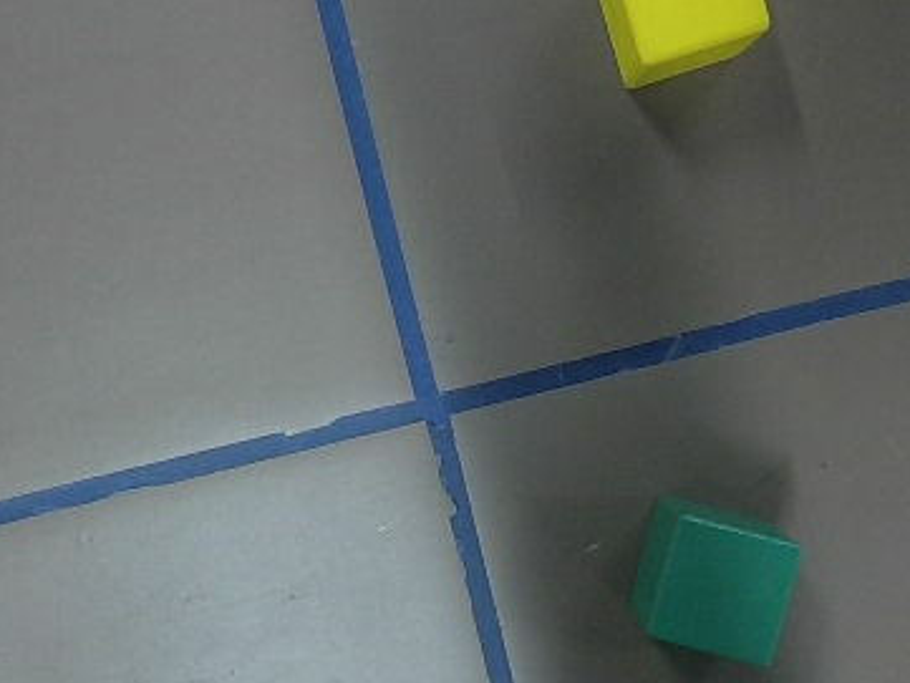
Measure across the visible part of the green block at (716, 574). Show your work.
Real span ≈ 5.3 cm
Opposite edges: (696, 650), (732, 516)
Span in pixels = √((732 - 696)² + (650 - 516)²) = 139 px
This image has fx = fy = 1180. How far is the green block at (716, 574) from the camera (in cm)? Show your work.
Depth = focal length · real span / span in pixels = 1180 · 5.3 / 139 = 45.0 cm
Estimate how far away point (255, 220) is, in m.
0.482
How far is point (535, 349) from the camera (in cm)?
48.9
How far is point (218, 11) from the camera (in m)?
0.470
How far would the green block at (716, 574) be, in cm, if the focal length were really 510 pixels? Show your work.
Depth = focal length · real span / span in pixels = 510 · 5.3 / 139 = 19.4 cm
